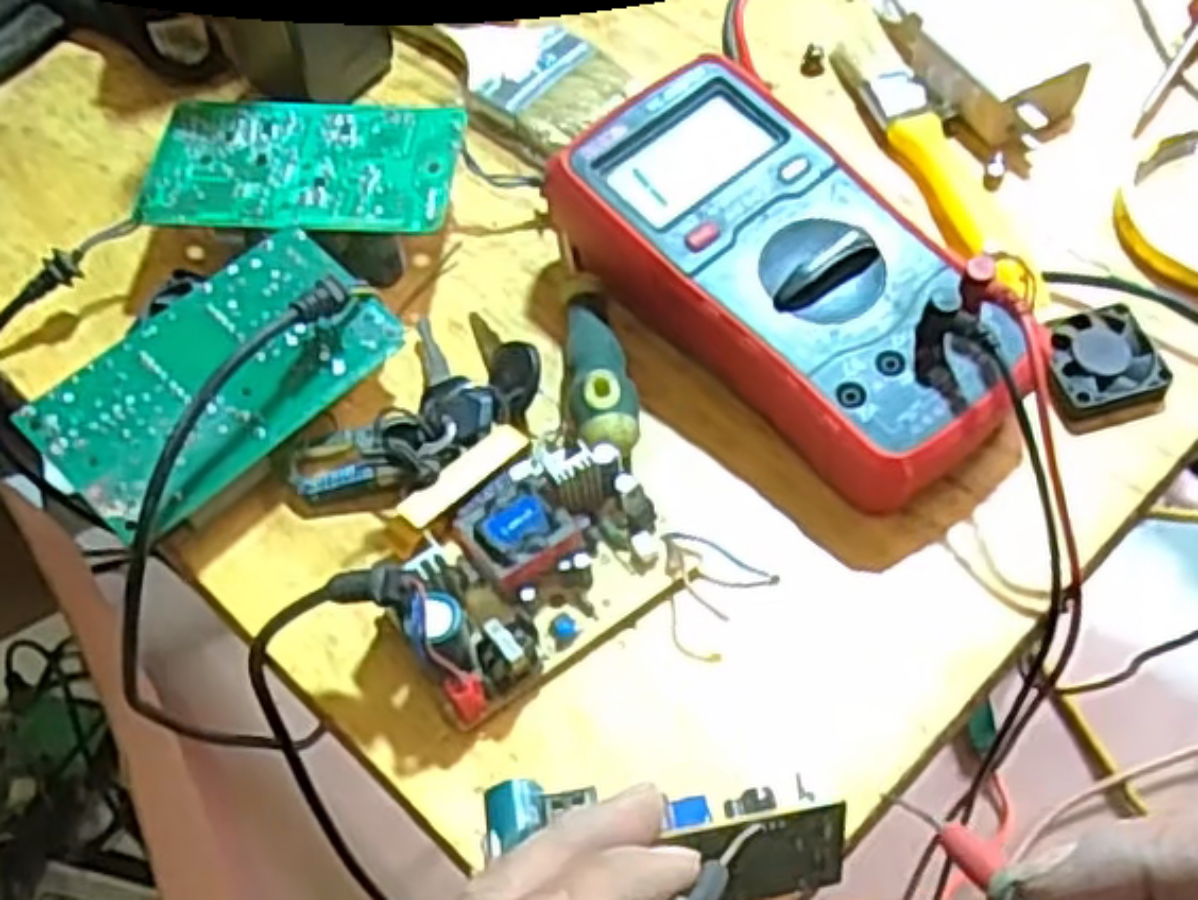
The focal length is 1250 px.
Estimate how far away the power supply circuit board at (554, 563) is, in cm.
41.6
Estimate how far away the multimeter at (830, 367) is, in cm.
45.6
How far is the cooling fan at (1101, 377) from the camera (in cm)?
46.4
